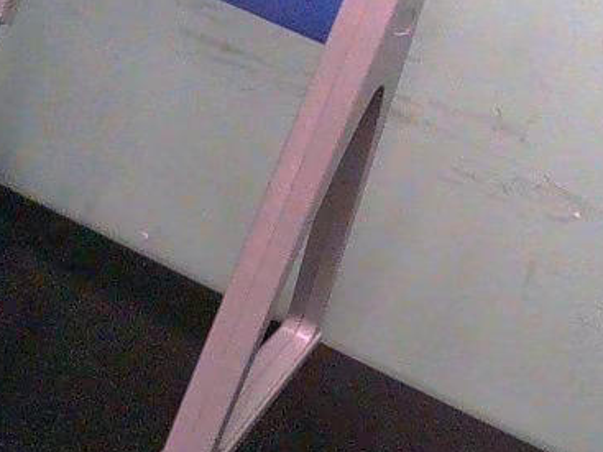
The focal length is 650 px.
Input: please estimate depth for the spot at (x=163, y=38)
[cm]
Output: 43.9 centimeters
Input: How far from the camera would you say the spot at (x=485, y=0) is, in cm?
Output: 36.0 centimeters
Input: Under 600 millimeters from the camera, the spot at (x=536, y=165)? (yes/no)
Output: Yes
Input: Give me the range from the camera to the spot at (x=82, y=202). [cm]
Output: 49.8 centimeters
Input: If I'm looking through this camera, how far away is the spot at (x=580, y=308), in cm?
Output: 38.4 centimeters
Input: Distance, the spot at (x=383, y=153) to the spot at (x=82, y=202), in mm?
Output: 235 millimeters
